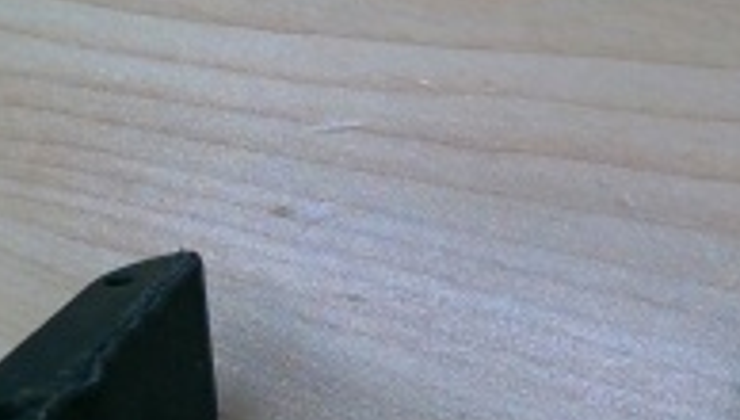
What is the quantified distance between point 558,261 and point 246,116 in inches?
2.02

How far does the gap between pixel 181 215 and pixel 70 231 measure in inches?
0.60

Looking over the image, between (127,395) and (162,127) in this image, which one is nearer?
(127,395)

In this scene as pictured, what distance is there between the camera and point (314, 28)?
0.14m

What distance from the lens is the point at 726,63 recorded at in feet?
0.41

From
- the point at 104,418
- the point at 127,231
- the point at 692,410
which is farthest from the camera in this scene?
the point at 127,231

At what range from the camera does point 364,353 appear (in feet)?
0.35

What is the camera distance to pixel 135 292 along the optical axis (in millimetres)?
81

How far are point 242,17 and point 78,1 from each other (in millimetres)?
27

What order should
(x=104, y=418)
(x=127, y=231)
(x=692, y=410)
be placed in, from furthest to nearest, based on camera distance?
(x=127, y=231)
(x=692, y=410)
(x=104, y=418)

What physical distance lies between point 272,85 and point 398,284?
0.129ft

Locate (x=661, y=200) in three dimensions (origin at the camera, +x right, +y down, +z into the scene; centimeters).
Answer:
(4.1, -0.1, 11.3)

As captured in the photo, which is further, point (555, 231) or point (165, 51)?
point (165, 51)

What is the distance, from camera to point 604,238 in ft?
0.36

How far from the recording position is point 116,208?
121 mm

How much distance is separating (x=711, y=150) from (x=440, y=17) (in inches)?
1.87

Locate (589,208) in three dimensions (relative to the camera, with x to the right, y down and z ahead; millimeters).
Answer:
(31, 0, 114)

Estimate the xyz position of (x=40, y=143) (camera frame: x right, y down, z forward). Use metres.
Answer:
(-0.048, -0.009, 0.128)

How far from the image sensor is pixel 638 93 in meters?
0.12

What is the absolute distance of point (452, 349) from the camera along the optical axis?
105 mm

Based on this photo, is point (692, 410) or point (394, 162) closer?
point (692, 410)

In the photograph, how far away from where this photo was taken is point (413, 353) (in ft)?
0.34
